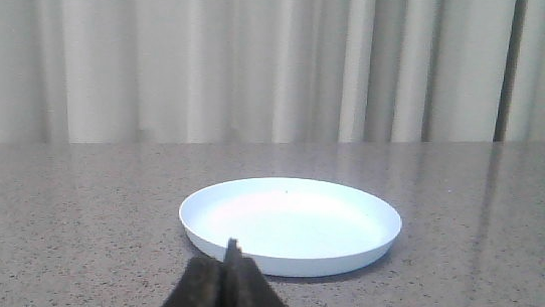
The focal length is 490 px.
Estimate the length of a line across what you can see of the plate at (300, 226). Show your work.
Real size ≈ 17.3 cm
Edges: (181, 221), (398, 233)
Size in pixels = √((398 - 181)² + (233 - 221)²) = 217 px
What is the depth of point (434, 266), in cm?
36.8
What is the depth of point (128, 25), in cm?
71.2
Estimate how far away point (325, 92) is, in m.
0.756
